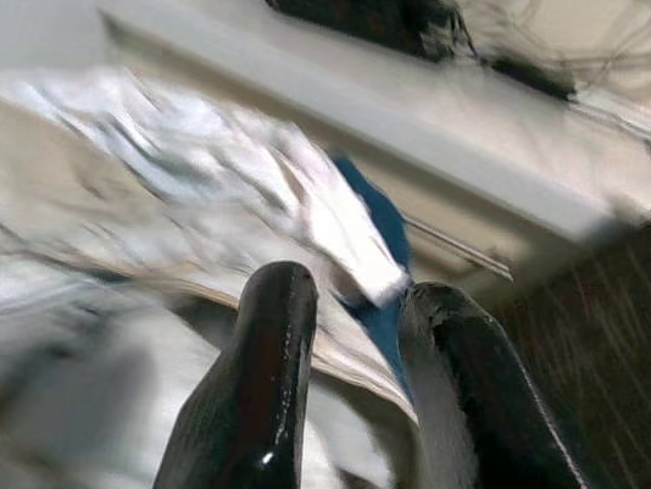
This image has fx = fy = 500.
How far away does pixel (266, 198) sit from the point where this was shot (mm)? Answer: Roughly 300 millimetres from the viewpoint.
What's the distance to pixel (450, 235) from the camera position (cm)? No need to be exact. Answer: About 46 centimetres from the camera.
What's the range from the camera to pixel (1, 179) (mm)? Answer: It's about 289 millimetres away.
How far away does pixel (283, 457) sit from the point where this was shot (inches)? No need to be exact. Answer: Somewhere near 2 inches.
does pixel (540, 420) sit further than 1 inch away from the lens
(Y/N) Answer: Y
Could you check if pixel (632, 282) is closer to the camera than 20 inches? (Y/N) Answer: Y
